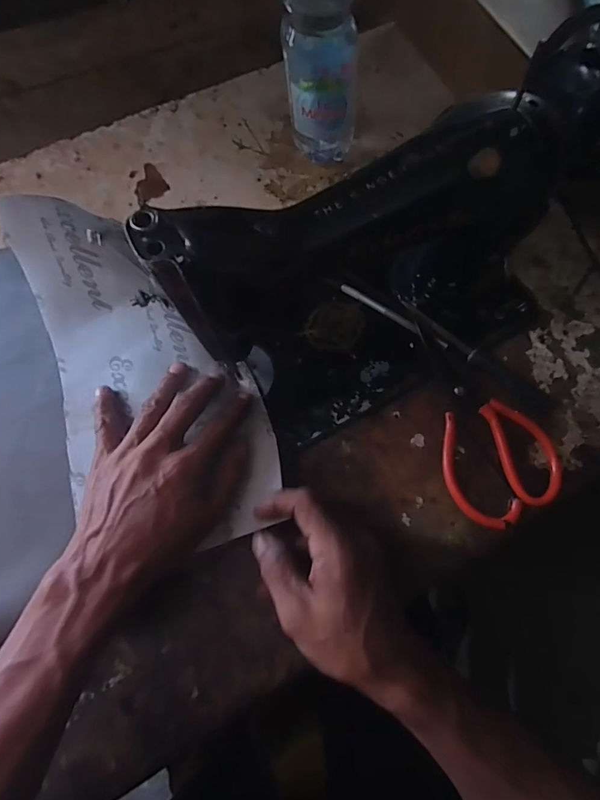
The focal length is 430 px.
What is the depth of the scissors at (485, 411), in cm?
39.4
